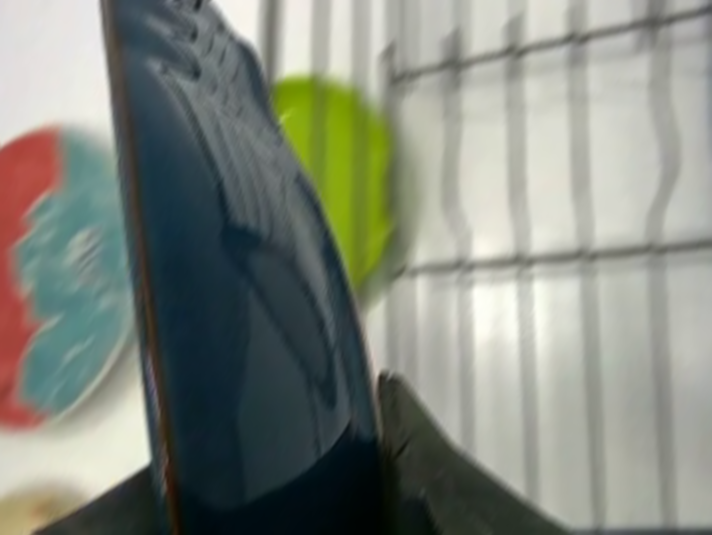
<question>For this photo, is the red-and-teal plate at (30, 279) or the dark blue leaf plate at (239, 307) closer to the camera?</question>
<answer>The dark blue leaf plate.</answer>
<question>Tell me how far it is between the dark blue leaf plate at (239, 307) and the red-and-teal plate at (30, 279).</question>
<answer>About 505 millimeters.</answer>
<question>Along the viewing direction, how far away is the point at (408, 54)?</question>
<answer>About 453 millimeters.</answer>
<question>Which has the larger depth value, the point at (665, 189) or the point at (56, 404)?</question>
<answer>The point at (56, 404).</answer>
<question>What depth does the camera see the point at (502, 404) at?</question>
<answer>About 389 millimeters.</answer>
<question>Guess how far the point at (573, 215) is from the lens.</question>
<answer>About 389 millimeters.</answer>
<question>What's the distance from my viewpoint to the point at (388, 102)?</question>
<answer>About 453 millimeters.</answer>
